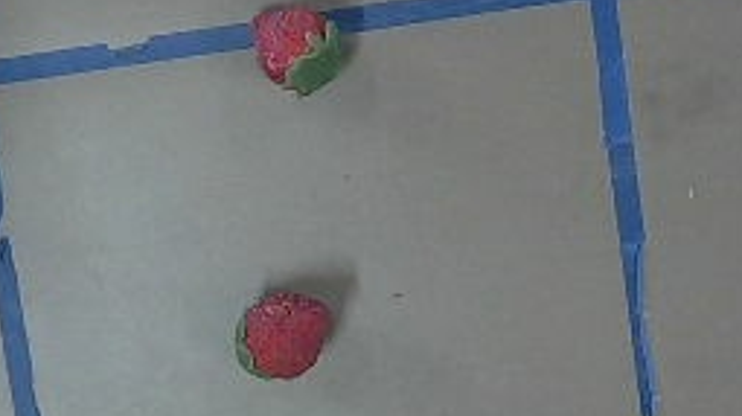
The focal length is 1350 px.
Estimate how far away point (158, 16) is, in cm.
51.8
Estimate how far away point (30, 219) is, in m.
0.53
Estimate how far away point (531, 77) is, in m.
0.52
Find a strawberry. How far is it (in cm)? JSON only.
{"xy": [301, 45], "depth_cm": 49.0}
